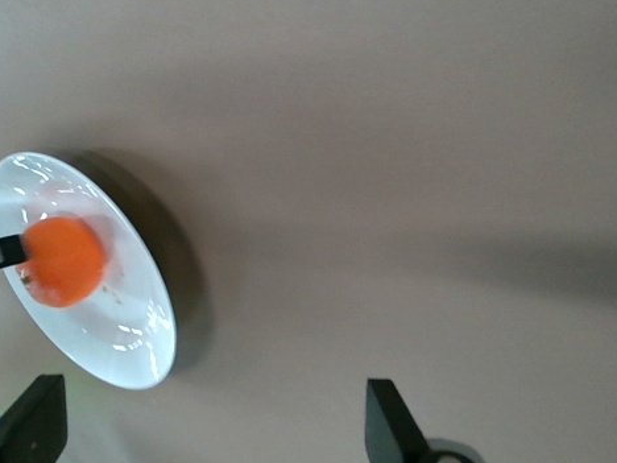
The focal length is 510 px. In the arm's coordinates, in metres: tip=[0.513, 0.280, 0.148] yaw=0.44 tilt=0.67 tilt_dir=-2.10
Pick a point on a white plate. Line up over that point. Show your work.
White plate: at (120, 334)
Going straight down, the gripper lands at: (383, 205)
Error right in the image ≈ -0.218 m
Error up in the image ≈ -0.182 m
Image right, in the arm's axes = (cos(yaw), sin(yaw)) = (cos(0.44), sin(0.44)) = (0.905, 0.426)
Image up, in the arm's axes = (-sin(yaw), cos(yaw)) = (-0.426, 0.905)
Move = error right · image right + error up · image up = -0.218 · (0.905, 0.426) + (-0.182) · (-0.426, 0.905) = (-0.120, -0.258) m
Goal = tip + move = (0.513, 0.280) + (-0.120, -0.258) = (0.393, 0.022) m
Distance to move = √((-0.120)² + (-0.258)²) = 0.285 m
Lined up before moving (within 0.02 m)? 0.285 ≥ 0.02, so no
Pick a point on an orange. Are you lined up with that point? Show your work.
Orange: at (61, 273)
Going straight down, the gripper lands at: (383, 205)
Error right in the image ≈ -0.229 m
Error up in the image ≈ -0.098 m
Image right, in the arm's axes = (cos(yaw), sin(yaw)) = (cos(0.44), sin(0.44)) = (0.905, 0.426)
Image up, in the arm's axes = (-sin(yaw), cos(yaw)) = (-0.426, 0.905)
Move = error right · image right + error up · image up = -0.229 · (0.905, 0.426) + (-0.098) · (-0.426, 0.905) = (-0.165, -0.186) m
Goal = tip + move = (0.513, 0.280) + (-0.165, -0.186) = (0.348, 0.094) m
Distance to move = √((-0.165)² + (-0.186)²) = 0.249 m
Lined up (within 0.02 m)? 0.249 ≥ 0.02, so no
